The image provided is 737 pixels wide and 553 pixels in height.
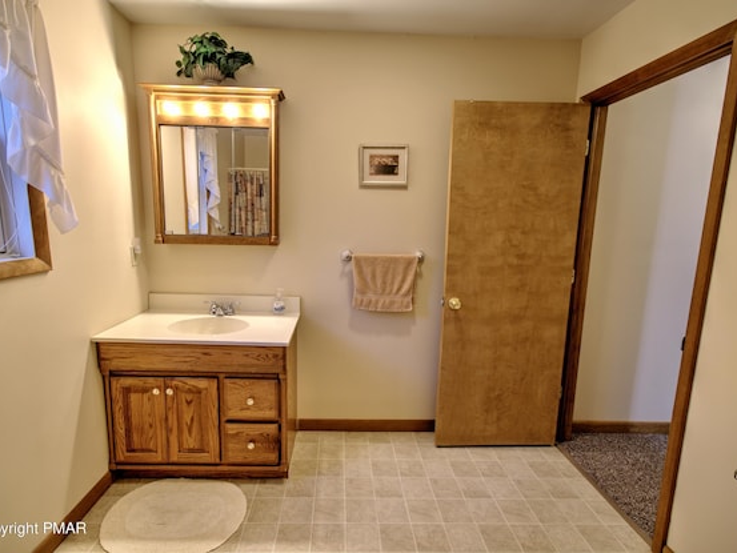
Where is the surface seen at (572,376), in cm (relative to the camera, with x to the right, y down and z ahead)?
(131, 65, 247)

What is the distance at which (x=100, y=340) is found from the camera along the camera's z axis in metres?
1.73

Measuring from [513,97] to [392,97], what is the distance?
0.74m

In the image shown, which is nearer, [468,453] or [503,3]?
[503,3]

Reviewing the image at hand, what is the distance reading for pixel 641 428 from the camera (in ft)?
8.72

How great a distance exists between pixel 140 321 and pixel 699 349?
2655 millimetres

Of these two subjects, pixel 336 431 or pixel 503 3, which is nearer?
pixel 503 3

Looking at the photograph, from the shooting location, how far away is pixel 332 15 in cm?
198

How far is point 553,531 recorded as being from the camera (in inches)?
69.7

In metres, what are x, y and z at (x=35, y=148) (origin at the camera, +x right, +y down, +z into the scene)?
(-1.21, -0.46, 1.26)

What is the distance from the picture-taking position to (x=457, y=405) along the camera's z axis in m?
2.36

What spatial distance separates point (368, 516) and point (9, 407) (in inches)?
61.2

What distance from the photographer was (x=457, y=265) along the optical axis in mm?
2235

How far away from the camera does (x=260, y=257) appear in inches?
90.4

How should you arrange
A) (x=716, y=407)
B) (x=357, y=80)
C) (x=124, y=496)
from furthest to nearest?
(x=357, y=80), (x=124, y=496), (x=716, y=407)

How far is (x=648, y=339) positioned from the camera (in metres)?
2.57

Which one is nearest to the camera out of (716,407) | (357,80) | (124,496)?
(716,407)

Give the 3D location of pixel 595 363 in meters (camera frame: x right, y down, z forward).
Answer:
(1.52, 0.58, 2.58)

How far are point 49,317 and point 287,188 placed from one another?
1350 millimetres

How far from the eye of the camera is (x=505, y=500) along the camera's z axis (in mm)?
1949

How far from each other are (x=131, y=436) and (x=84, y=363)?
49 cm

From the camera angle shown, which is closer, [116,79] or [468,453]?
[116,79]

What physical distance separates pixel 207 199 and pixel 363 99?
1.12 metres
